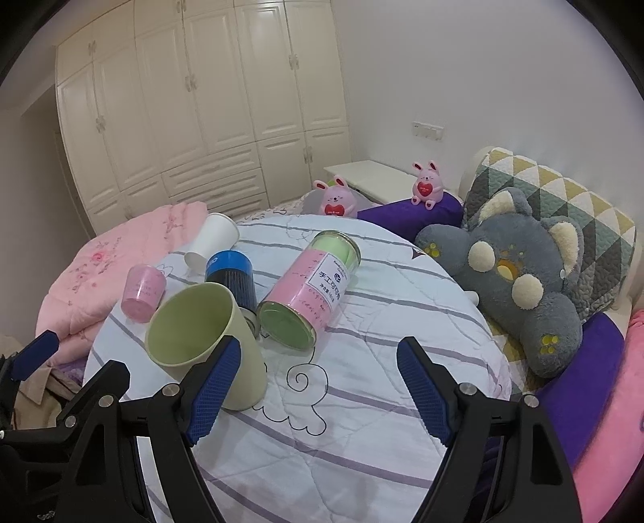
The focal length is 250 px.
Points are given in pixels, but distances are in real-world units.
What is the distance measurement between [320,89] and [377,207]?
1489 millimetres

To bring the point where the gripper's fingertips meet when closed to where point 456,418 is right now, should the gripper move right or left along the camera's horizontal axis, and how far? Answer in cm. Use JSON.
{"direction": "right", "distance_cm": 4.3}

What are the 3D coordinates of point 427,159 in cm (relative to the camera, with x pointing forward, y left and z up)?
(117.5, -60.5, 64.5)

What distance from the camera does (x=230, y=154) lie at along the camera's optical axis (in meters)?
1.65

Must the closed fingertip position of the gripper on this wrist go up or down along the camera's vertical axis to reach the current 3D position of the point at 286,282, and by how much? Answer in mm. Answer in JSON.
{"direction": "up", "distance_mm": 30}

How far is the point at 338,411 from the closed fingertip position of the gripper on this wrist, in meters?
0.10

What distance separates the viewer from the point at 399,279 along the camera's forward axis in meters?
0.31

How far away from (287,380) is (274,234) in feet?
0.94

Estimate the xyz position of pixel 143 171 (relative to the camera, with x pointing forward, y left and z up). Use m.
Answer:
(1.428, 1.339, 0.801)

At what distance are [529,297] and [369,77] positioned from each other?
1635 millimetres

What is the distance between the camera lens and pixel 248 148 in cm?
167.2

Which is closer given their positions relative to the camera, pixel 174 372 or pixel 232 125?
pixel 174 372

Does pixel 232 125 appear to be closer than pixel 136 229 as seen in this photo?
No

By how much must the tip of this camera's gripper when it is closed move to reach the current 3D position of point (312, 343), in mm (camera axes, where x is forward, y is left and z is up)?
(97, 7, -26)

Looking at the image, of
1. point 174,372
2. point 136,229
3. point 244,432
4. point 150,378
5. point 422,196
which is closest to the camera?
point 174,372

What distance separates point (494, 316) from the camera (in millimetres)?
577

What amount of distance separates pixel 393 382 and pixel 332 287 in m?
0.11

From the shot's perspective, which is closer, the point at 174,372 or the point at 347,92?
the point at 174,372

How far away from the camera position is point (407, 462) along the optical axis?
5.55 inches

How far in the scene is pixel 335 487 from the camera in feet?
0.44

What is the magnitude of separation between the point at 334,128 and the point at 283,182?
633 mm

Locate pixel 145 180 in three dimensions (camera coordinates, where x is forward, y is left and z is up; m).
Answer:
(1.474, 1.332, 0.737)

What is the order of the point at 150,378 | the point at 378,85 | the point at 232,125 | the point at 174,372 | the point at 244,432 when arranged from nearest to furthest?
the point at 174,372 < the point at 244,432 < the point at 150,378 < the point at 378,85 < the point at 232,125

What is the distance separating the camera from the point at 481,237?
620 millimetres

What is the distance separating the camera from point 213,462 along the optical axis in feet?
0.50

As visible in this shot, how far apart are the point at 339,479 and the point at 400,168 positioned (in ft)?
5.35

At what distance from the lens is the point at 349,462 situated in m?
0.15
